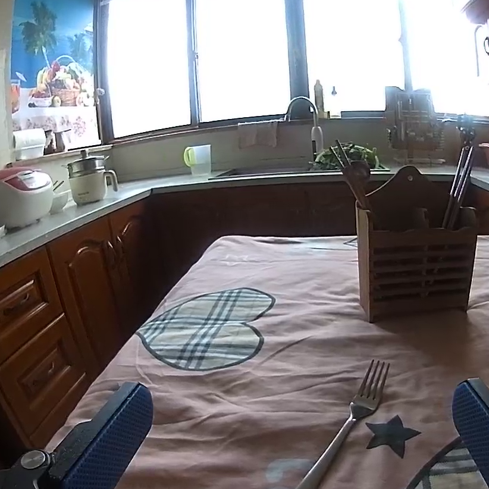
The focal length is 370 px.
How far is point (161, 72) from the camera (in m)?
2.013
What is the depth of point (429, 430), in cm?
26.9
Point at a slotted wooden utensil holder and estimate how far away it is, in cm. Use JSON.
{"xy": [417, 269], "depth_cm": 42.7}
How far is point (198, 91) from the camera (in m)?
2.051
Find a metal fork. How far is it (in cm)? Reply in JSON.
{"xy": [367, 397], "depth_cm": 31.6}
